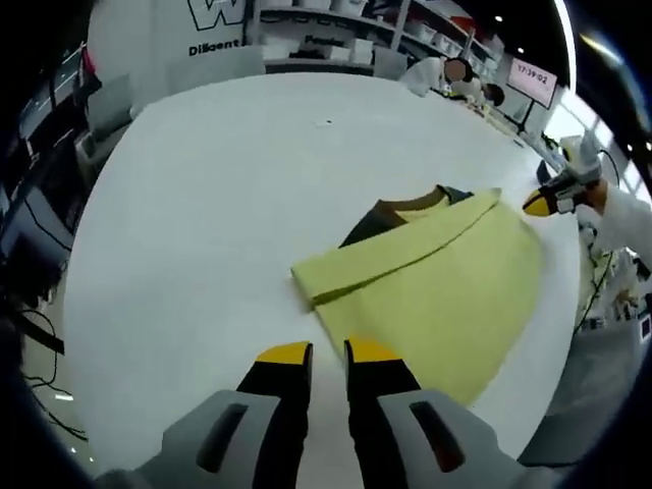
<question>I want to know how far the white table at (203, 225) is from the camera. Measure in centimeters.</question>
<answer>19.1 centimeters</answer>
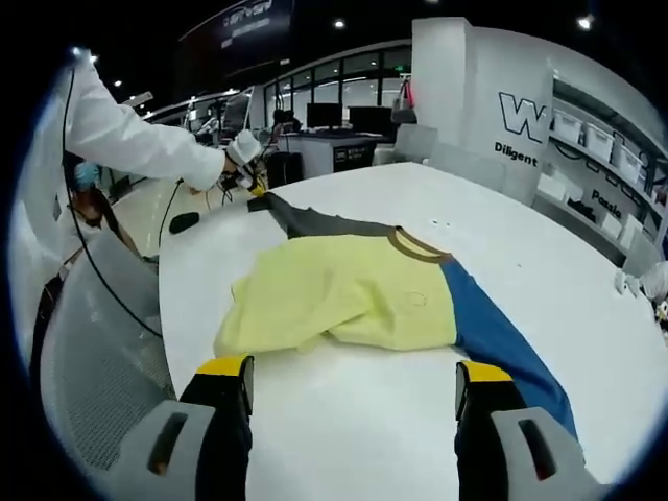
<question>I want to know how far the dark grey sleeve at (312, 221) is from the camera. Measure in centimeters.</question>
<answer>48.1 centimeters</answer>
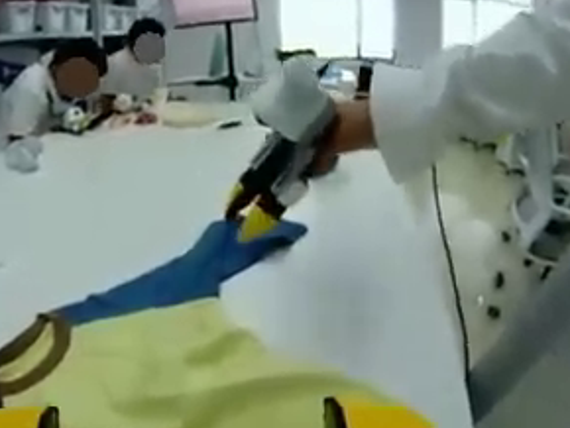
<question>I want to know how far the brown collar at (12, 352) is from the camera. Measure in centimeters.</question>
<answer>32.3 centimeters</answer>
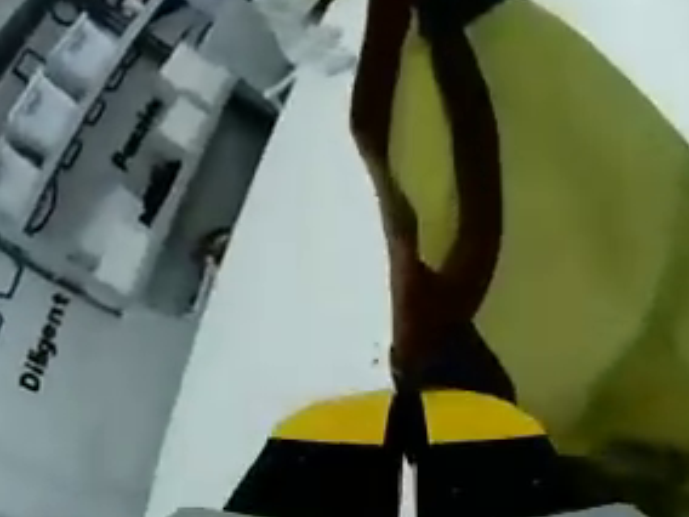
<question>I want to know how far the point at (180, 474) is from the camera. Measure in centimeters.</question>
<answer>88.6 centimeters</answer>
